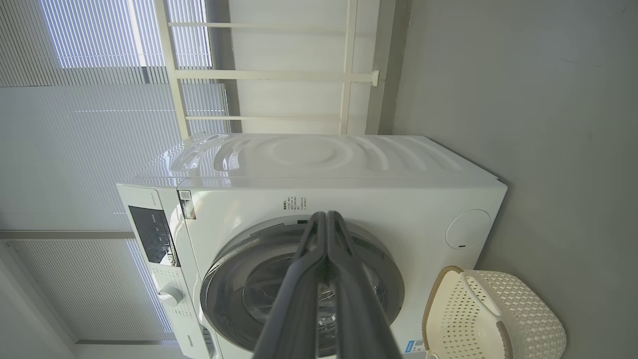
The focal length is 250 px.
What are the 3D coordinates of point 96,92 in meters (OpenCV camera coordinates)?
(-1.027, -0.394, 1.119)

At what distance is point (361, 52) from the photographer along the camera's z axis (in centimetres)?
105.1

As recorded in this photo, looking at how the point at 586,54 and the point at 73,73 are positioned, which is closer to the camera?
the point at 586,54

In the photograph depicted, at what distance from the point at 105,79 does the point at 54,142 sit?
18.12 inches

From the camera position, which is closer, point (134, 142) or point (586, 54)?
point (586, 54)

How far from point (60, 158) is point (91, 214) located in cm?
34.3

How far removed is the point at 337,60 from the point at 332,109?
0.683ft

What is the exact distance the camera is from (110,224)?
4.604ft

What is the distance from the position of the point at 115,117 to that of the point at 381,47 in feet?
4.182

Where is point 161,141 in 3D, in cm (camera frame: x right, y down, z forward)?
(-77.9, -18.0, 122.4)

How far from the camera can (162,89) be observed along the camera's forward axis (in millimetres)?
1124

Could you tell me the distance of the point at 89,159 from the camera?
4.072 ft

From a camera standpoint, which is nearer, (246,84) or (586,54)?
(586,54)

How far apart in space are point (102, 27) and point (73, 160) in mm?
693

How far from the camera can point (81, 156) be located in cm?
123.1

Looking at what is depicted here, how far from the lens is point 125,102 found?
1.141m

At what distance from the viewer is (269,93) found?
3.546 feet

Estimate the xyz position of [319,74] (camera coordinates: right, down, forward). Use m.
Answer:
(0.012, -0.439, 1.048)

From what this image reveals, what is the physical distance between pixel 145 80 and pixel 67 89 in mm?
383

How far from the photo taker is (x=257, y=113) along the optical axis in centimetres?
111.0

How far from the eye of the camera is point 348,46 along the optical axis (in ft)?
3.291
